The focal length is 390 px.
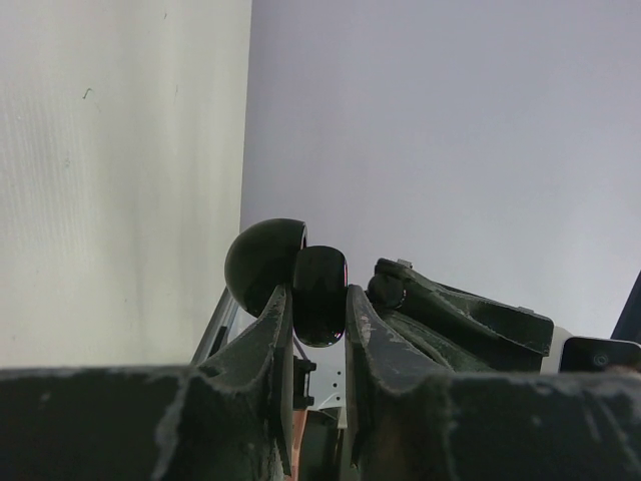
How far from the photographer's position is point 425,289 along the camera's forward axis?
6.70 inches

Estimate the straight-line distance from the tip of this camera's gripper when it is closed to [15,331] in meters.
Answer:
0.128

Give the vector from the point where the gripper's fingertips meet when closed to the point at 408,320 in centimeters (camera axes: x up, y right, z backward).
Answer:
(-1.4, 3.6, -1.4)

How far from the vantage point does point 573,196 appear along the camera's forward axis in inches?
31.54

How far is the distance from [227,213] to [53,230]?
0.443 meters

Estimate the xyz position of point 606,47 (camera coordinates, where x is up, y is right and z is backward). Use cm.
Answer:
(35.0, 51.0, -70.5)

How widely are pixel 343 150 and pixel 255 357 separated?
2.339 feet

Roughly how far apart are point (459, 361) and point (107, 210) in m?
0.209

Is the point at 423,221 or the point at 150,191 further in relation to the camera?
the point at 423,221

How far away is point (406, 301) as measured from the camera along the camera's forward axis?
168mm

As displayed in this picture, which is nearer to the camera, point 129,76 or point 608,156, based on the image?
point 129,76

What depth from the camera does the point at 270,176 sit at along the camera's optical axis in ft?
2.559

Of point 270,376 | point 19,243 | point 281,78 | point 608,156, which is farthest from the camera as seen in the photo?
point 608,156

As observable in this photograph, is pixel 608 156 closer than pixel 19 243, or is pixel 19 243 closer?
pixel 19 243

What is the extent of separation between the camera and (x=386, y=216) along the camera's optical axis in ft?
2.661

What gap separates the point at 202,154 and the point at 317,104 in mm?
369

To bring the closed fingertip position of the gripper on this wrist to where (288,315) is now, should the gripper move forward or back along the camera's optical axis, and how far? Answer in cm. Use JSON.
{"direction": "back", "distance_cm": 3.5}

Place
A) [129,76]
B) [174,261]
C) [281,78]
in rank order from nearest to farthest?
1. [129,76]
2. [174,261]
3. [281,78]

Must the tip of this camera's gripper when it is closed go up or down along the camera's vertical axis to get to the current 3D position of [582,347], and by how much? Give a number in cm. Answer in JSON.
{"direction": "down", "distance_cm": 4.4}

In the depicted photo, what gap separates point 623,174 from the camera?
31.04 inches

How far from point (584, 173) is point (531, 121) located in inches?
6.43

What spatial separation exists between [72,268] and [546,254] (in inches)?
35.06

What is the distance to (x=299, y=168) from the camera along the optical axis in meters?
0.777

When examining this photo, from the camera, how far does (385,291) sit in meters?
0.159

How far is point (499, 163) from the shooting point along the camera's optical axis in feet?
2.542

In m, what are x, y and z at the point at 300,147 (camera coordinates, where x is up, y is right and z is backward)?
(0.179, -0.050, -0.762)

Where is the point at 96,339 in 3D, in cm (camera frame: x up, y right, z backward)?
(-5.9, -13.6, -22.9)
